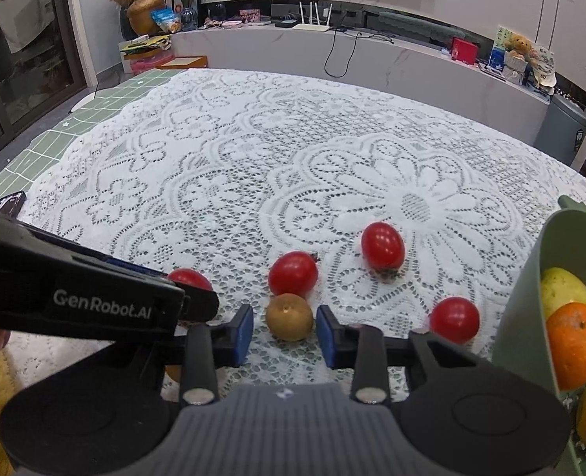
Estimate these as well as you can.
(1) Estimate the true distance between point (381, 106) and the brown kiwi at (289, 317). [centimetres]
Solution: 35.3 centimetres.
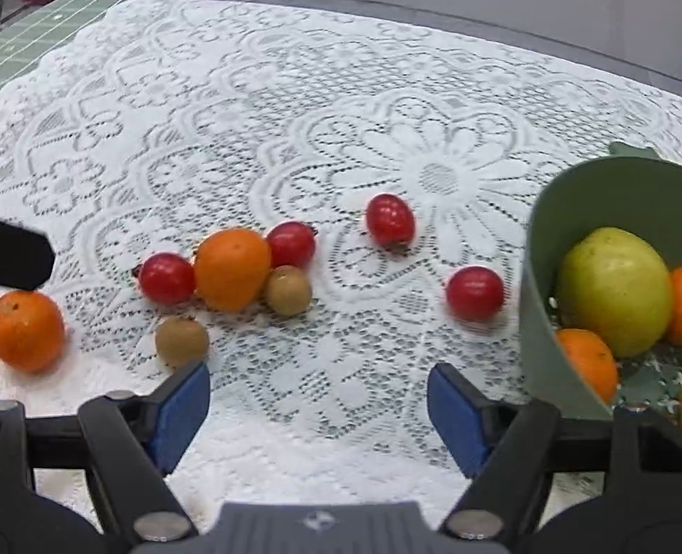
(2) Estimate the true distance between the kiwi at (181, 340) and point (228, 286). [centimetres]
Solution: 3.6 centimetres.
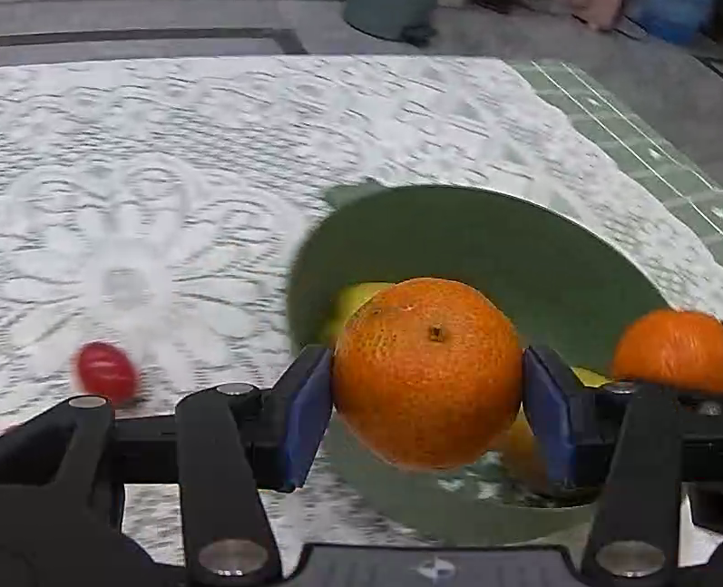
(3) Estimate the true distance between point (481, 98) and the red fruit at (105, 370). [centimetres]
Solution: 46.1 centimetres.
